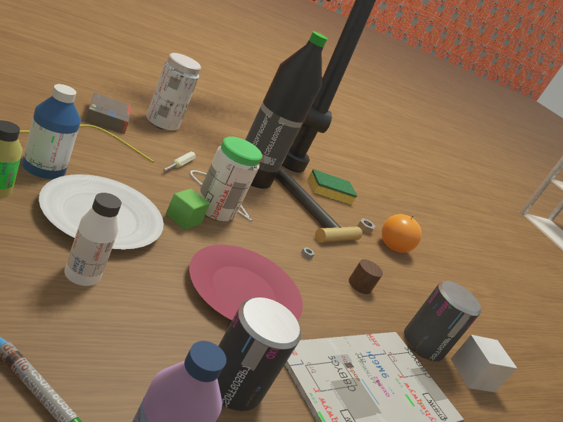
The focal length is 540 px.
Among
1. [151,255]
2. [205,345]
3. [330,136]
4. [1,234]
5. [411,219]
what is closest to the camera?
[205,345]

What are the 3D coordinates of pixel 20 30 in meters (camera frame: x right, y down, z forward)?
(-0.586, -0.405, 1.207)

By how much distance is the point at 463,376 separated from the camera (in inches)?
33.07

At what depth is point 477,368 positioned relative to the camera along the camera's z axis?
820 millimetres

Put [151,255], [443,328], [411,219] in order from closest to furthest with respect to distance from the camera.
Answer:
[151,255]
[443,328]
[411,219]

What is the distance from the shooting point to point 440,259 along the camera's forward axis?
46.46 inches

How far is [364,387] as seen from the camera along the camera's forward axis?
71.0cm

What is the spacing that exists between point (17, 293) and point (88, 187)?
9.62 inches

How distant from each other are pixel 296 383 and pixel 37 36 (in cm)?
100.1

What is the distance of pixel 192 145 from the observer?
110.6cm

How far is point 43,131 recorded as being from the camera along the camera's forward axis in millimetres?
757

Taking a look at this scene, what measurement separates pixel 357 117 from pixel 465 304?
1.158 meters

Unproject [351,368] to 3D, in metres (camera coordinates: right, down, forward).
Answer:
(0.095, 0.213, 0.730)

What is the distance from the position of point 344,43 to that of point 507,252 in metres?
0.705

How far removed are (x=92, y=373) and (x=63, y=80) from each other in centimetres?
73.4

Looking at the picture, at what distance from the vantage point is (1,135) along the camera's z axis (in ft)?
2.213

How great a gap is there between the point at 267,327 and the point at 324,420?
155 millimetres

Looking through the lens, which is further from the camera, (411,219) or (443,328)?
(411,219)

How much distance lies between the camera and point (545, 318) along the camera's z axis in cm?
116.5

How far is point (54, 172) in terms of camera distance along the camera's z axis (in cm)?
79.8

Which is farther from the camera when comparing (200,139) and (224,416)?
(200,139)

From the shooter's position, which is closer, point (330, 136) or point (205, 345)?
point (205, 345)

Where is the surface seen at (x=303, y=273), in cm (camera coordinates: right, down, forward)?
(3.7, 10.3, 89.2)
